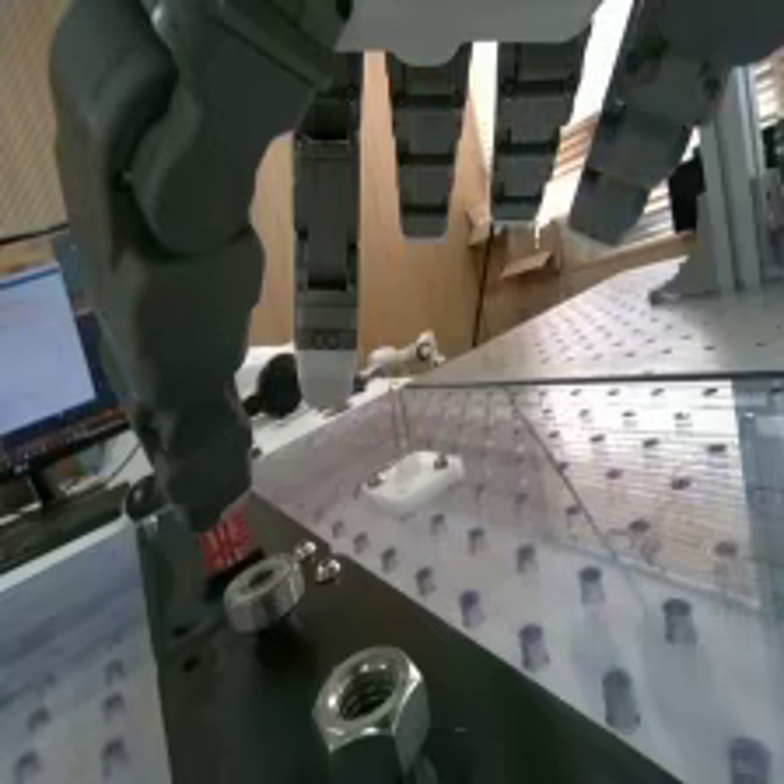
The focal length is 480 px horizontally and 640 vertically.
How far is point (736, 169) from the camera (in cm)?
36.5
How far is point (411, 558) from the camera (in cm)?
18.0
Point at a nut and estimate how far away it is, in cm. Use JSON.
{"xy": [372, 715], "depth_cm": 8.0}
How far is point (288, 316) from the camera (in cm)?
261.4
